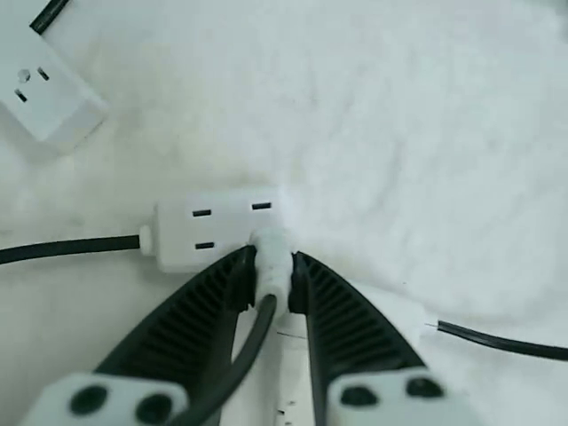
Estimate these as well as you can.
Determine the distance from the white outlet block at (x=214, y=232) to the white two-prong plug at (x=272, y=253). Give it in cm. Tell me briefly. Close to 3.5cm.
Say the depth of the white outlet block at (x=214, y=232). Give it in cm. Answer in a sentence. It's about 15.7cm away.
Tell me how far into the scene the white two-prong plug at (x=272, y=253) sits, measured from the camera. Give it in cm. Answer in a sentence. It's about 13.1cm away.
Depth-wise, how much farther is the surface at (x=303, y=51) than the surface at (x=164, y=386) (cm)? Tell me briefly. Around 10.2cm deeper.
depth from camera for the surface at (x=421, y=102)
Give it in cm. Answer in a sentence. I'd estimate 17.1cm.
